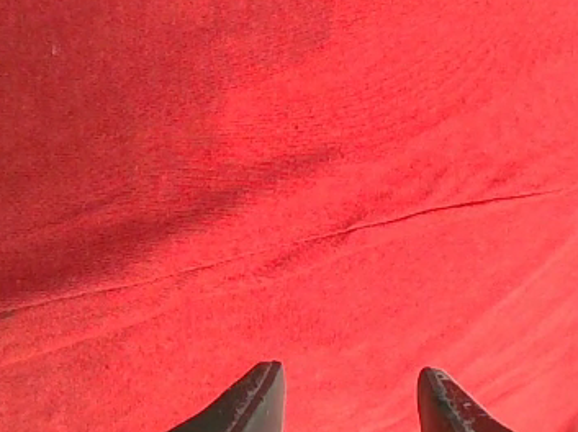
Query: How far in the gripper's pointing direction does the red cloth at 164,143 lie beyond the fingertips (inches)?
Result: 2.2 in.
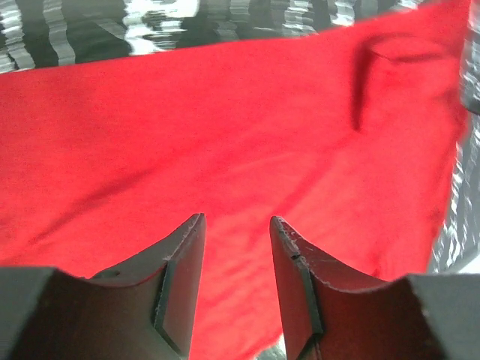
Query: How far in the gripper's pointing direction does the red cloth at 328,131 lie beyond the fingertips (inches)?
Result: 7.5 in.
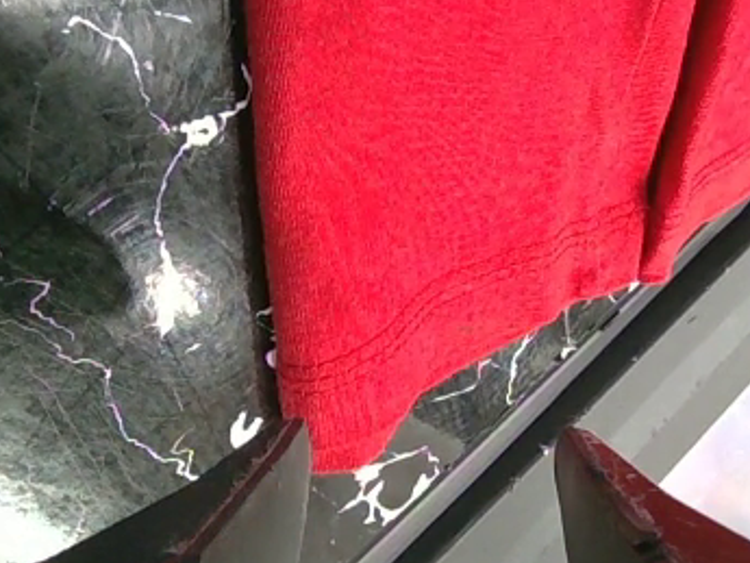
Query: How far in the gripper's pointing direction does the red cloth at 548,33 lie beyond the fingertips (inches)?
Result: 3.3 in.
